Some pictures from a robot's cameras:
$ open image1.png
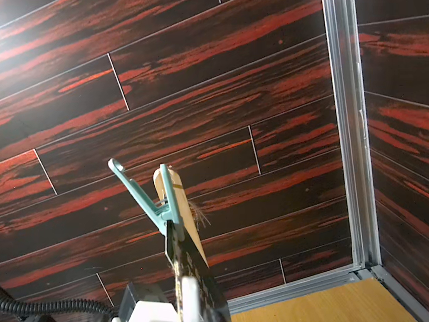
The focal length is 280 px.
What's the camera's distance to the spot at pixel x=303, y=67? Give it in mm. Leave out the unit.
616
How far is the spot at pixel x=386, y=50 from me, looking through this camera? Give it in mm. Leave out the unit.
524
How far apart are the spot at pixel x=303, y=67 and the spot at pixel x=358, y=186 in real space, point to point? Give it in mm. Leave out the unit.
276
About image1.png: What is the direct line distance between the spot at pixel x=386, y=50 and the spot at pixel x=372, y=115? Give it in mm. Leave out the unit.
124
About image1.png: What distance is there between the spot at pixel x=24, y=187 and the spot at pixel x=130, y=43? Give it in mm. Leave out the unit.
393
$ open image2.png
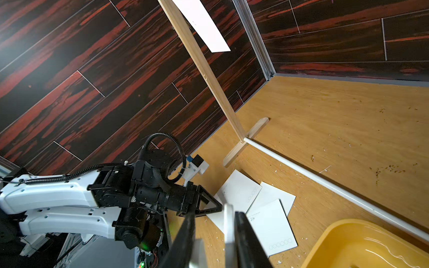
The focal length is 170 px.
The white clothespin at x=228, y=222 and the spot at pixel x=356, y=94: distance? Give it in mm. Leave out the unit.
579
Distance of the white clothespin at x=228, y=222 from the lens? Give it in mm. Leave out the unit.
89
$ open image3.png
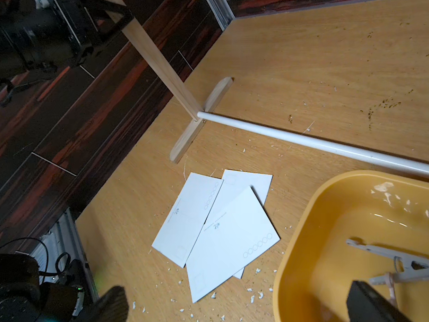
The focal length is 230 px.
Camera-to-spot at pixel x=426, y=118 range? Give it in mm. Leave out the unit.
262
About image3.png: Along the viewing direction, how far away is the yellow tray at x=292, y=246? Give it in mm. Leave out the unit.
213
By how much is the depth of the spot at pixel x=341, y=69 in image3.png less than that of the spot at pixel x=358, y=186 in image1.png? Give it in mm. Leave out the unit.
320
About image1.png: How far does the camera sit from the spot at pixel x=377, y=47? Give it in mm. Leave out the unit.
542
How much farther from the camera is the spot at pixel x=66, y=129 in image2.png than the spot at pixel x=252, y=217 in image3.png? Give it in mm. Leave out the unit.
282
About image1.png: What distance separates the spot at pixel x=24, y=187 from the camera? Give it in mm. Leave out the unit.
576
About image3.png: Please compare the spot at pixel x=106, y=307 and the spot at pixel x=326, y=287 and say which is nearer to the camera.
spot at pixel x=106, y=307
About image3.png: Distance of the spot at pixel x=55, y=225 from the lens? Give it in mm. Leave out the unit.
678
